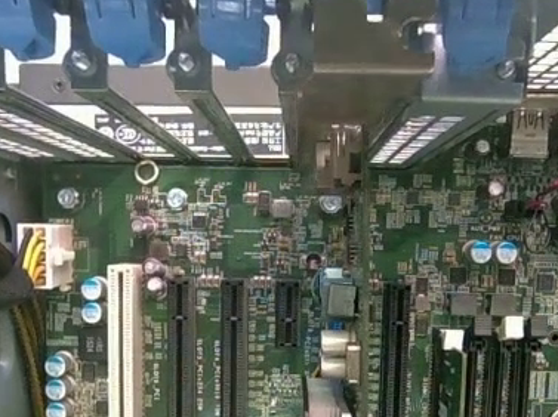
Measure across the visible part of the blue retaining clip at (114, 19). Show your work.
Physical size ~ 1.2 cm
Edges: (89, 25), (159, 10)
Size in the image = sqrt((159 - 89)**2 + (25 - 10)**2) = 72 px
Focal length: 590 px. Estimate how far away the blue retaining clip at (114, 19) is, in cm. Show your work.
Distance from the camera = focal length * physical size / size in the image = 590 * 1.2 / 72 = 9.8 cm
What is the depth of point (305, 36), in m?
0.11
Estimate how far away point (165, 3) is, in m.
0.11
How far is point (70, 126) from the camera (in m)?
0.15
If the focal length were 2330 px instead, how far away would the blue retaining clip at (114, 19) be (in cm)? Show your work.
Distance from the camera = focal length * physical size / size in the image = 2330 * 1.2 / 72 = 38.8 cm
